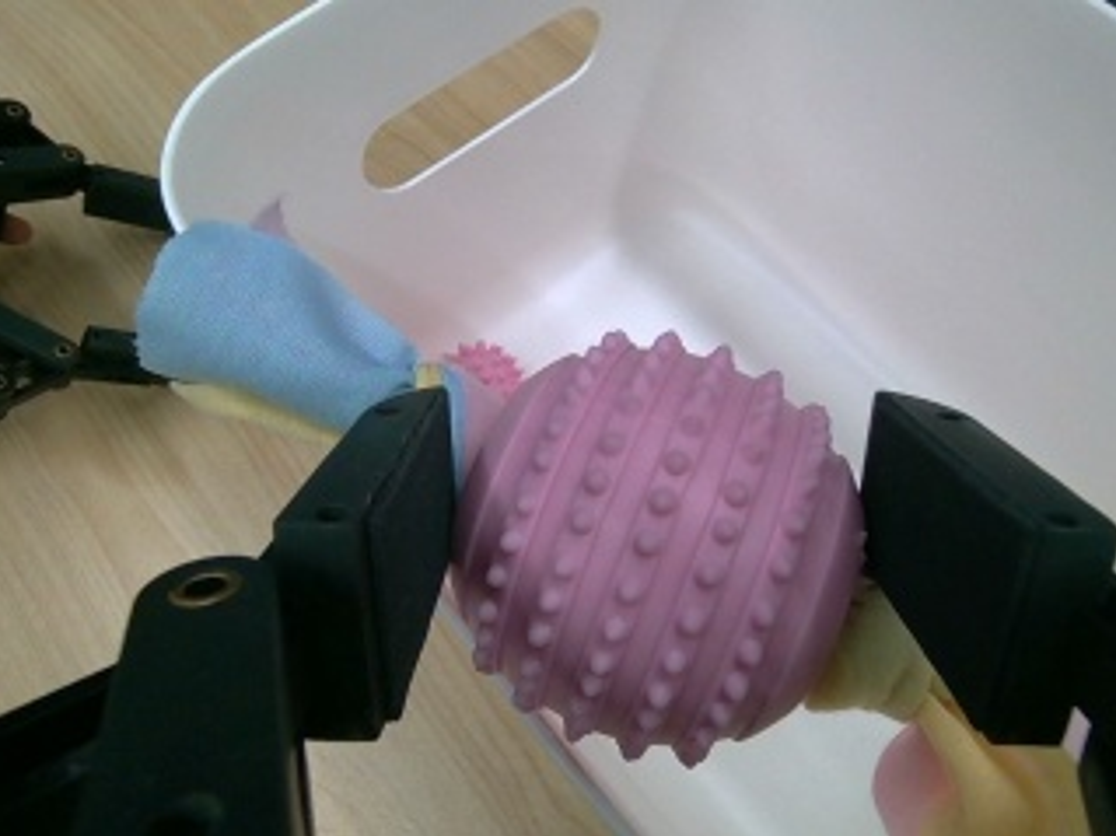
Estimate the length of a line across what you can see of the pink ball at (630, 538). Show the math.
Actual size ≈ 5.0 cm
Edges: (468, 488), (848, 607)
Size in pixels = √((848 - 468)² + (607 - 488)²) = 398 px
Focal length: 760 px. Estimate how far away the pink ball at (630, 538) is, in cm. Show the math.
Distance from the camera = focal length · actual size / size in pixels = 760 · 5.0 / 398 = 9.5 cm
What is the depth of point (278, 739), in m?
0.051
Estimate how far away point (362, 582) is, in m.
0.070
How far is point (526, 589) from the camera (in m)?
0.091
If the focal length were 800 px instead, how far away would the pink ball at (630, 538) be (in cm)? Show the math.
Distance from the camera = focal length · actual size / size in pixels = 800 · 5.0 / 398 = 10.1 cm
